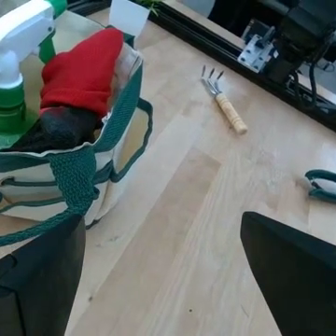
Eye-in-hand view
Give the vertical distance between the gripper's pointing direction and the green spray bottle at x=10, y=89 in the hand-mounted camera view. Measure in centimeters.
Up: 3.7 cm
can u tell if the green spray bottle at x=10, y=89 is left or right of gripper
Left
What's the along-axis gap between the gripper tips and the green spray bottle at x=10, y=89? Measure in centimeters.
12.6 cm
